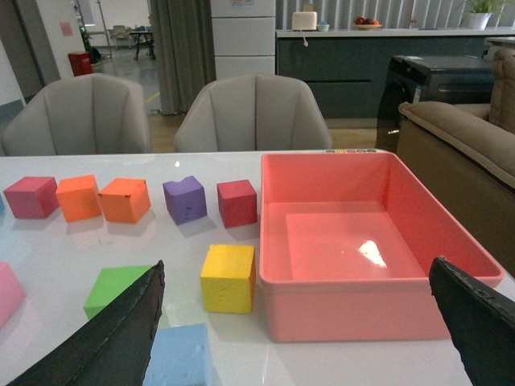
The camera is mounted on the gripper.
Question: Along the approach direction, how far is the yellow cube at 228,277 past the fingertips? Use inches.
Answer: ~7.9 in

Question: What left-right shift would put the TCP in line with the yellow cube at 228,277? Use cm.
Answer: left by 4.4 cm

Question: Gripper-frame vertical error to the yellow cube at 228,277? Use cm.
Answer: down by 19.9 cm

